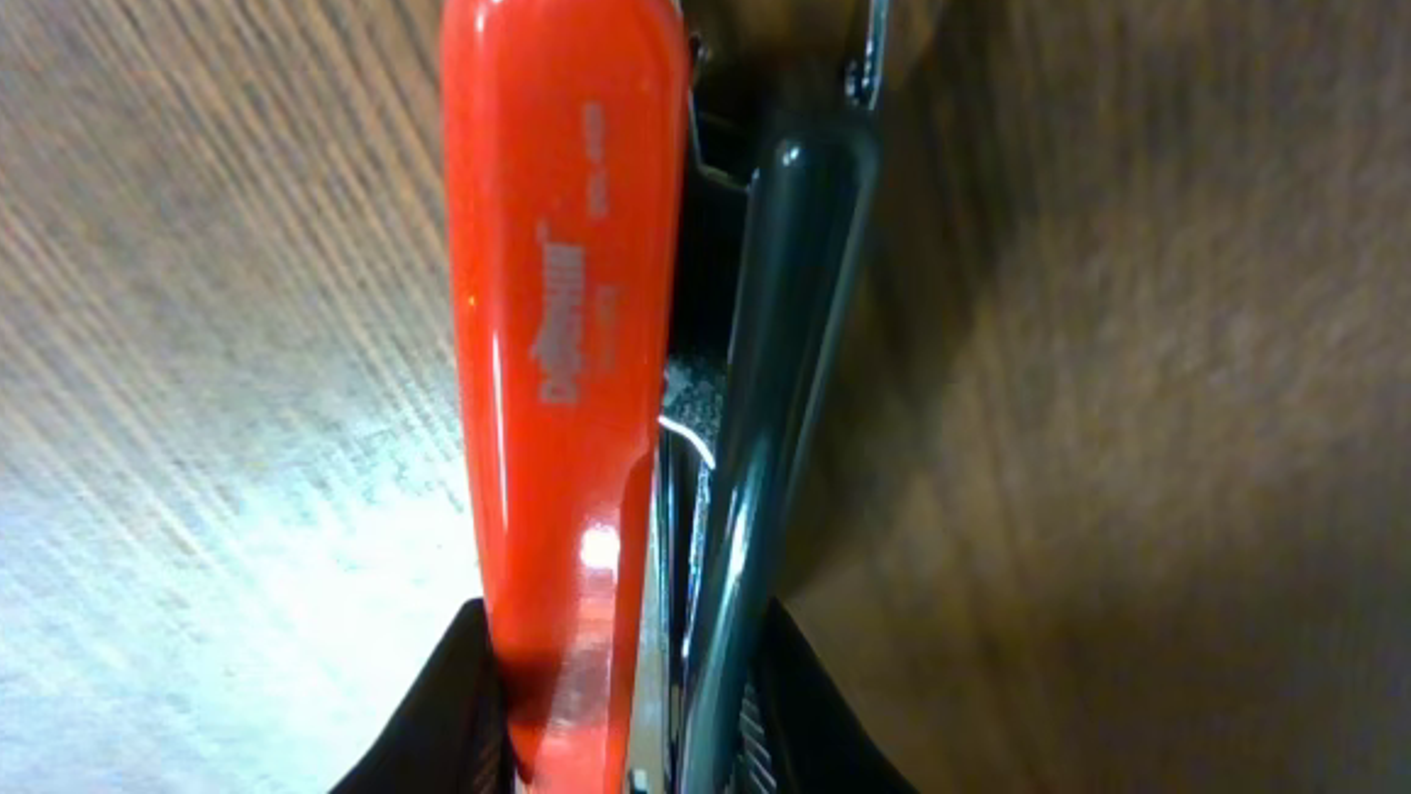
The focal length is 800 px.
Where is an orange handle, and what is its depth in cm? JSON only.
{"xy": [562, 40], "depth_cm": 4.9}
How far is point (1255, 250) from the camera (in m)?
0.077
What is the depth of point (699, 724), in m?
0.082
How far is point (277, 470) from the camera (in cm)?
9.0
